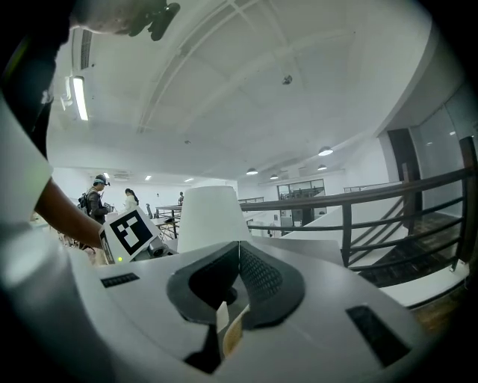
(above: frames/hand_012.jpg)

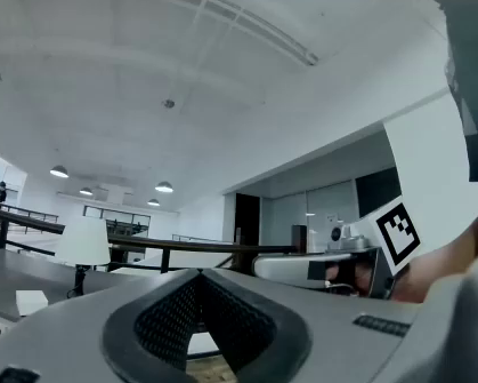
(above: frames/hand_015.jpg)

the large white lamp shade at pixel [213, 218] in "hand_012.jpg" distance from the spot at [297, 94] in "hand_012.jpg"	366 centimetres.
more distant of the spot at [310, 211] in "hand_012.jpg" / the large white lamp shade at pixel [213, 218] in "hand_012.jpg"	The spot at [310, 211] in "hand_012.jpg".
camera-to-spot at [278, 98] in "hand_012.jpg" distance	254 centimetres.
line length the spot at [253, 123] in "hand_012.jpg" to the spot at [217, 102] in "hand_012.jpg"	144 centimetres.
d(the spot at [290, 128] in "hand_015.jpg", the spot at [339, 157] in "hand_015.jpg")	190 centimetres.
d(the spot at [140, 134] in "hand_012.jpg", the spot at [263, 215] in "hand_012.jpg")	788 centimetres.
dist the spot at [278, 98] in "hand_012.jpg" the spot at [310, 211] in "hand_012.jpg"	640 centimetres.
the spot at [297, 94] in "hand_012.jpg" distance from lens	232 centimetres.
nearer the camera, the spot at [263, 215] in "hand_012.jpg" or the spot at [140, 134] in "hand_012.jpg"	The spot at [140, 134] in "hand_012.jpg".
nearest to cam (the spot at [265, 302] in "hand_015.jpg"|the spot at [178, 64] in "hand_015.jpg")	The spot at [265, 302] in "hand_015.jpg".
